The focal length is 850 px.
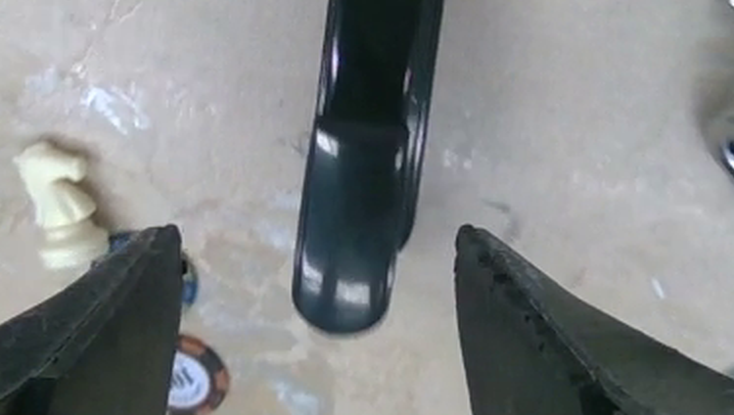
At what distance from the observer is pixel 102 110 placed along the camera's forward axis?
0.28m

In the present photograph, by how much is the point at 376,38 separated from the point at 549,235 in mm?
107

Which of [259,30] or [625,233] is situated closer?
[259,30]

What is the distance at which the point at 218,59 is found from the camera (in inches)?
10.58

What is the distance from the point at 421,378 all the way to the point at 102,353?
23.6 cm

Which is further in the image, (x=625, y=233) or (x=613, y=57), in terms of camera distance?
(x=625, y=233)

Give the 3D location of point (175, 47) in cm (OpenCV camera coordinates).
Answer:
(-6.2, -5.1, 26.8)

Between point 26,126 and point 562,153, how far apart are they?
0.18 metres

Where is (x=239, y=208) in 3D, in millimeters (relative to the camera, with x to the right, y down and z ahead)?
(-44, 0, 294)

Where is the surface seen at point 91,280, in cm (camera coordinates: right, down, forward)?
(-3.8, 1.0, 11.5)

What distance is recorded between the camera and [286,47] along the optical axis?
0.27m

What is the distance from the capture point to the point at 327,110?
220 mm

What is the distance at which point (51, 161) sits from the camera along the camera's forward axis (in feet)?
0.93

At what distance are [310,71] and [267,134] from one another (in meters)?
0.03

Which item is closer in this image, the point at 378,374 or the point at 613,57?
the point at 613,57

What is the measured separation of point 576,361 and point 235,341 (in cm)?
24.5

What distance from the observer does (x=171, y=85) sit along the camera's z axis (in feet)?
0.90

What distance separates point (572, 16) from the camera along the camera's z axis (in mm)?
252

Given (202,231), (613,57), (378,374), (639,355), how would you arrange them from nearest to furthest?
(639,355) < (613,57) < (202,231) < (378,374)

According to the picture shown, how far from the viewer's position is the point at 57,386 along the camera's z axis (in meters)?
0.08

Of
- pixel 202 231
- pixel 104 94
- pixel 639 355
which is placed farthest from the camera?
pixel 202 231

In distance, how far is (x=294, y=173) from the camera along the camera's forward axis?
0.937ft

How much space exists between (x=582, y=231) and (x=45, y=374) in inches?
8.95
